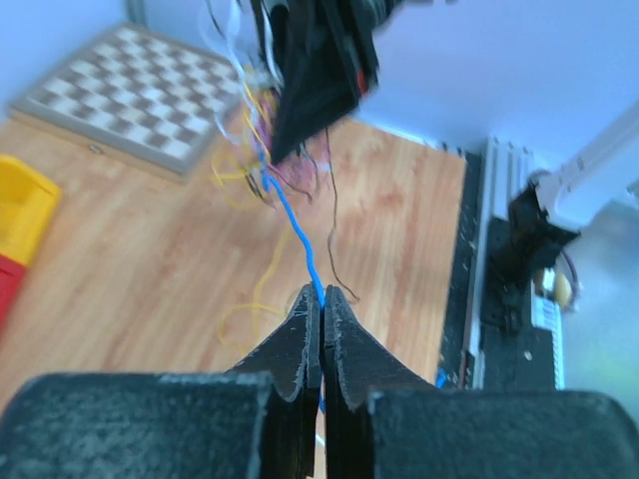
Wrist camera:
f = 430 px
Is the camera more than 800 mm away from pixel (520, 284)?
No
What is the true 3D distance from pixel (169, 303) to pixel (635, 197)?
As the crow flies, pixel (169, 303) to pixel (635, 197) is 827 mm.
How much distance separates the camera from pixel (87, 220)?
Relative to the camera, pixel (87, 220) sits at a depth of 576 mm.
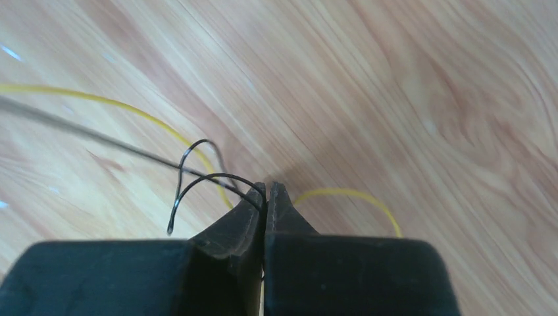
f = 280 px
Is the camera more than 300 mm away from pixel (529, 251)?
No
What is the true 3D distance from pixel (146, 160) to pixel (60, 175)?
As the crow flies, pixel (146, 160) to pixel (60, 175) is 59 mm.
How much distance separates the camera from pixel (317, 54)?
Relative to the camera, pixel (317, 54) sits at a depth of 130 mm.
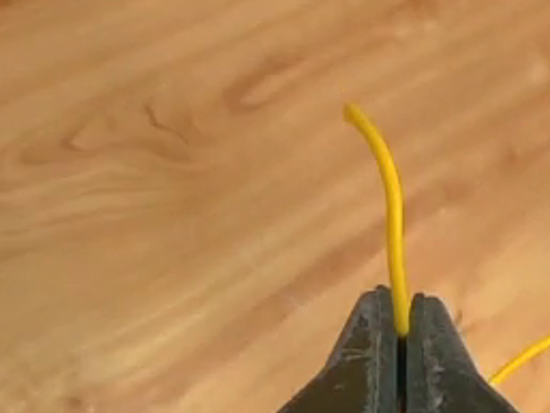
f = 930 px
Is the camera more than 230 mm away from pixel (283, 93)?
Yes
What is the true 3D distance from pixel (22, 311) to pixel (452, 35)?
As the crow flies, pixel (22, 311) to pixel (452, 35) is 283 mm.
How much distance separates the camera from pixel (401, 371)?
Relative to the camera, pixel (401, 371) sits at a depth of 108 mm.
